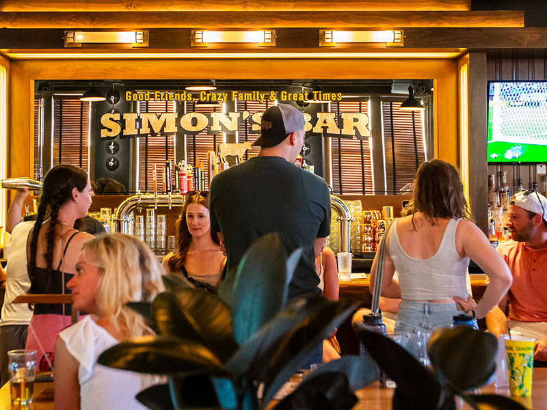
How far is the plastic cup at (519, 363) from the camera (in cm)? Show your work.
Edge pixels: (519, 336), (519, 397)
Physical size ~ 16.6 cm
Size in the image = 397 - 336 = 61 px
Focal length ~ 810 px
Depth = focal length * physical size / size in the image = 810 * 16.6 / 61 = 220.4 cm
